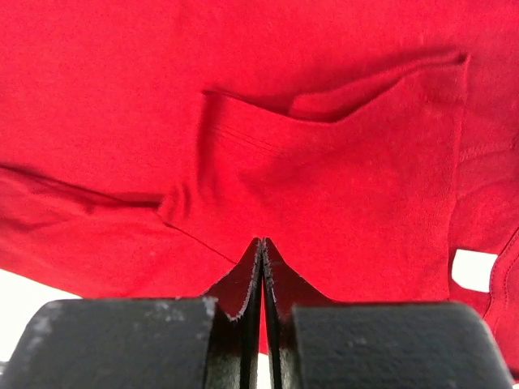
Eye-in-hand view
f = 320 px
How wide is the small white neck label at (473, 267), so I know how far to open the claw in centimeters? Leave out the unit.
2.4
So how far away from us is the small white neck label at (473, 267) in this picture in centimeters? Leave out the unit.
20.2
